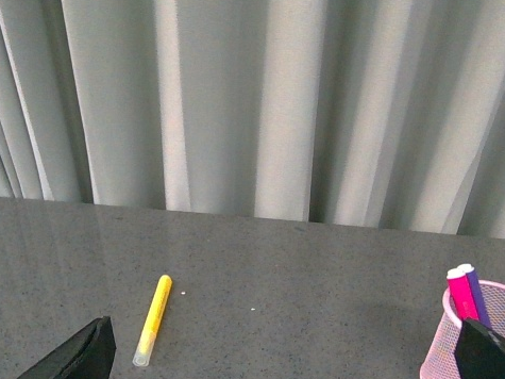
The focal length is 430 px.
<question>Tell me the sideways distance I'd have to cover to line up with the yellow marker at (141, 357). Report lengths in inches. Use a full sentence.</question>
<answer>The horizontal offset in the image from the tool tip to the yellow marker is 4.2 in left.</answer>
<question>How far are you from the purple pen? Measure from the fingertips. Report lengths in inches. Tell me briefly.</question>
<answer>Distance from the fingertips to the purple pen: 11.1 in.</answer>
<question>What forward distance along the approach axis separates the fingertips from the yellow marker (inches)? Use a full sentence.</question>
<answer>Ignoring sideways offset, the yellow marker is ahead of the fingertips along the tool axis by 9.0 in.</answer>
